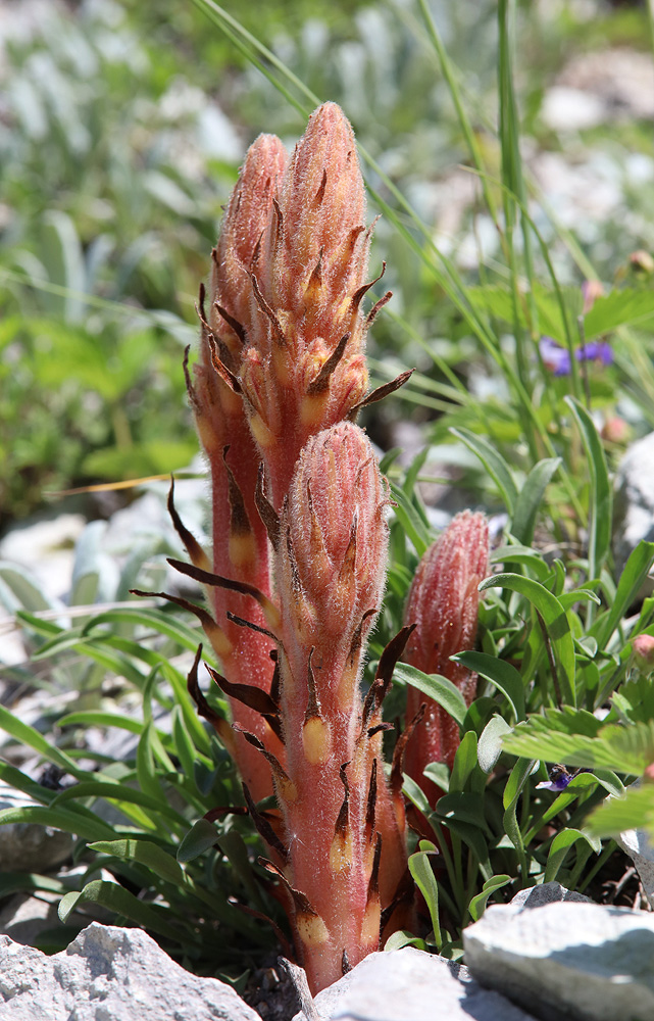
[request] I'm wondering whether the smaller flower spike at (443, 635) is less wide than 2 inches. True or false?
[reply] True
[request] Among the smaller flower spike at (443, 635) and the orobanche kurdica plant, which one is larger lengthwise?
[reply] The orobanche kurdica plant
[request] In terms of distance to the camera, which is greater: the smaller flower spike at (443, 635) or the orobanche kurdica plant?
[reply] The smaller flower spike
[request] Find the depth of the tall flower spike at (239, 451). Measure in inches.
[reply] Approximately 15.7 inches
